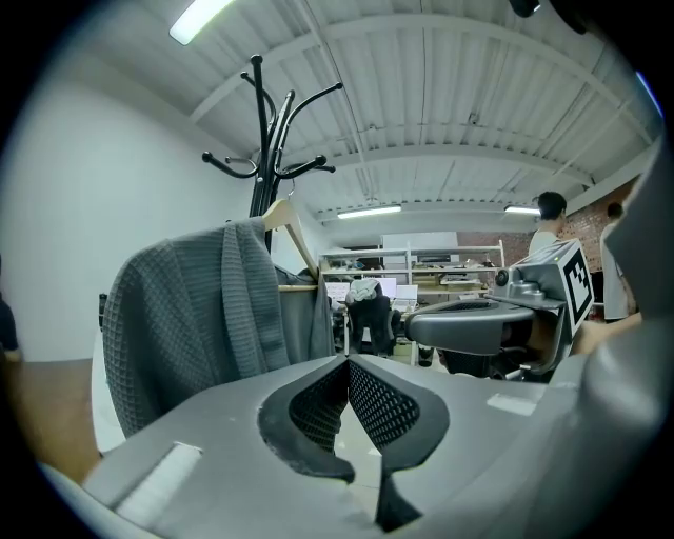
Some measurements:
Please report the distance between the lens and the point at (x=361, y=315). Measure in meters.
about 1.670 meters
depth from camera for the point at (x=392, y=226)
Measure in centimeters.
about 336.4 centimeters
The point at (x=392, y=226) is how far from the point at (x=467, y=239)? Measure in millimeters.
about 1842 millimeters
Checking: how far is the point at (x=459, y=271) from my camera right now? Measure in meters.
about 2.531 meters
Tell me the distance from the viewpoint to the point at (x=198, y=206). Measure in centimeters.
about 110.2 centimeters
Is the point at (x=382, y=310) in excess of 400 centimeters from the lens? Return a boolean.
false
